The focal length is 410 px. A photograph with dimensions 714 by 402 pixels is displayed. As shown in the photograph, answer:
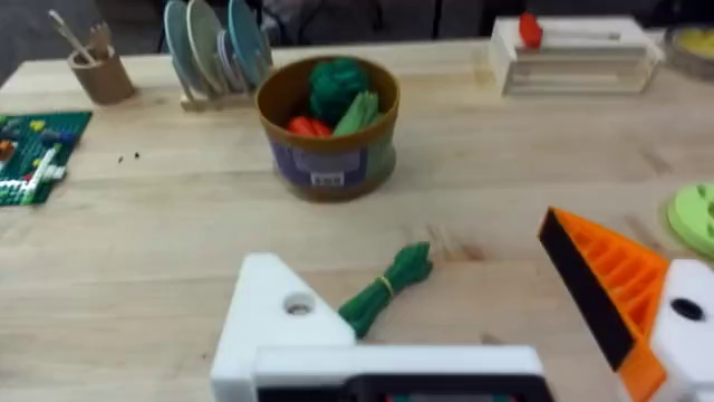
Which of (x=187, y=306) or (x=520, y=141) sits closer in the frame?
(x=187, y=306)

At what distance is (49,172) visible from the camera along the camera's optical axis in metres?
0.46

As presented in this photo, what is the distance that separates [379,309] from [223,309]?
13.7cm

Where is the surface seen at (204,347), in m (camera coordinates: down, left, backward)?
(0.118, 0.123, -0.336)

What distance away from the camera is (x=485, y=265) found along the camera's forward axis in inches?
14.76

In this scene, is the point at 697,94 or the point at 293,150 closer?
the point at 293,150

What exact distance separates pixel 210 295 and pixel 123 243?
117mm

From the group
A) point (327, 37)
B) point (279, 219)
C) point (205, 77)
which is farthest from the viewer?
point (327, 37)

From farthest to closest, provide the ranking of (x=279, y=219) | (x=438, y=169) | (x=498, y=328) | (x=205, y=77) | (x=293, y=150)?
(x=205, y=77) → (x=438, y=169) → (x=279, y=219) → (x=293, y=150) → (x=498, y=328)

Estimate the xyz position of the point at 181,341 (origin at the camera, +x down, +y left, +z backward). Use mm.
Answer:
(114, 145, -341)

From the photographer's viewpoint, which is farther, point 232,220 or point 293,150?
point 232,220

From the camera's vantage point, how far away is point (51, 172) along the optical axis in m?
0.46

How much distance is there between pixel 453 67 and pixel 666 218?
0.33m

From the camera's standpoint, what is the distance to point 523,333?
1.094 ft

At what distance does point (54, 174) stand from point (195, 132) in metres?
0.16

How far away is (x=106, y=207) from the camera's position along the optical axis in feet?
1.44

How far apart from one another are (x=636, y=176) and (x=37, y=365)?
59.6 cm

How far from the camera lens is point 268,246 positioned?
0.40 m

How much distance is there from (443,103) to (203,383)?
0.42 metres

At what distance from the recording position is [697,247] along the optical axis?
372 mm

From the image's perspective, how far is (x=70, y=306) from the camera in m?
0.37

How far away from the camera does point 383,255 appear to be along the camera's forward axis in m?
0.39

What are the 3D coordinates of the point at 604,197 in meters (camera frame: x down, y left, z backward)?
(-0.008, -0.259, -0.421)
